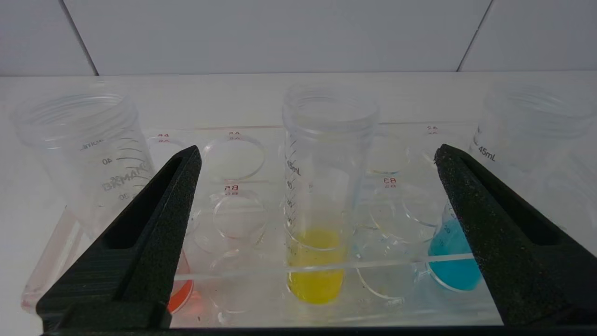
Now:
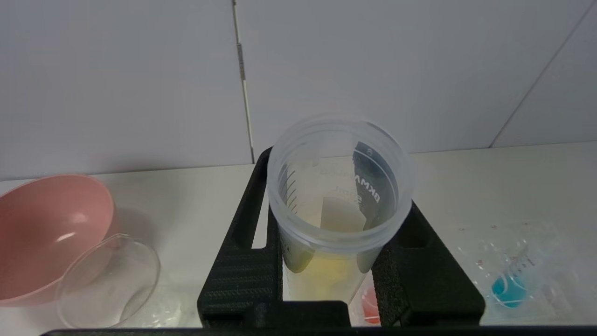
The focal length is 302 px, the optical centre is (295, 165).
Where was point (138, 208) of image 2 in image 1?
out of view
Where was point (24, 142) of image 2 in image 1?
out of view
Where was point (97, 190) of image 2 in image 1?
out of view
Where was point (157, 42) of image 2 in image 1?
out of view
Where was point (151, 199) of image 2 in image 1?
out of view
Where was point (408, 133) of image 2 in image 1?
[354, 33]
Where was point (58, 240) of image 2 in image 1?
out of view
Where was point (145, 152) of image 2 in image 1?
out of view
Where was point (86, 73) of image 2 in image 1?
out of view
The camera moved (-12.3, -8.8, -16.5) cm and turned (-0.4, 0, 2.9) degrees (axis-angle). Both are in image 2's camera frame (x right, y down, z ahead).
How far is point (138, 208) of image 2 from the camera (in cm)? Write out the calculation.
In image 1: out of view, so can't triangulate
Depth by eye ≈ 42.3 cm
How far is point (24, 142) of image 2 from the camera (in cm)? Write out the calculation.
In image 1: out of view, so can't triangulate
Depth by eye ≈ 39.8 cm
